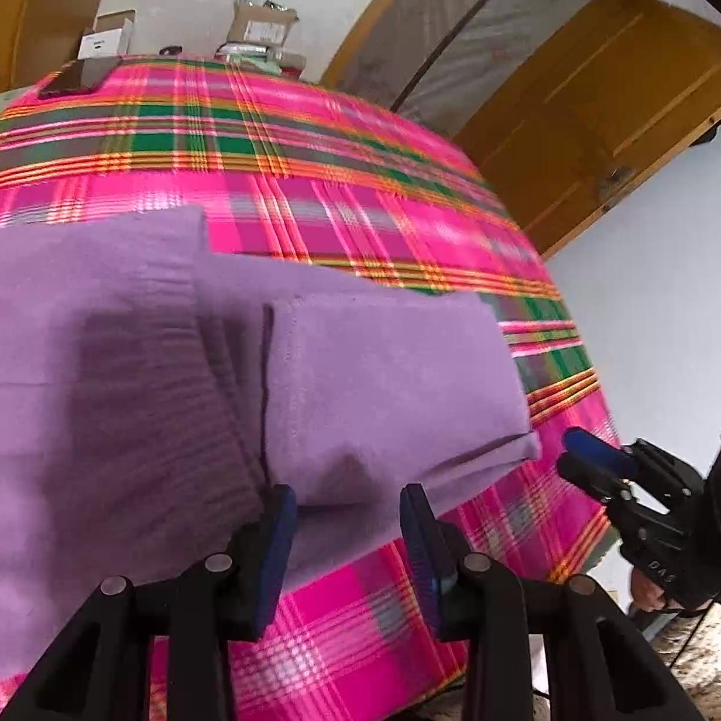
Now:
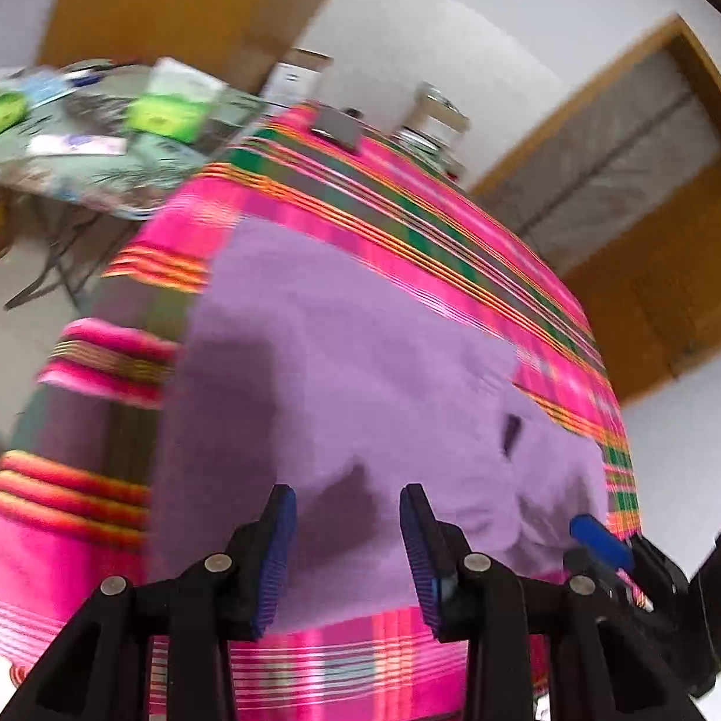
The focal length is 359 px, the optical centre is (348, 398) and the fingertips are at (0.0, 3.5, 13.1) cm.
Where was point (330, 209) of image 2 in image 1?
[29, 169]
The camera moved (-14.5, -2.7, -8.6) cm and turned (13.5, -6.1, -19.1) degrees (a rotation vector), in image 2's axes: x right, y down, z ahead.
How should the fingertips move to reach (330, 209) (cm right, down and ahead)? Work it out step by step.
In image 1: (29, 169)
Lens distortion: too large to triangulate
Estimated depth ~ 29.9 cm
Right of the camera ~ -1.7 cm
Down from the camera ~ -17.5 cm
Offset = (right, down, depth) - fingertips = (-1.7, -17.5, 29.9) - (0.0, 3.5, 13.1) = (-1.7, -21.0, 16.8) cm
Between the fingers? no
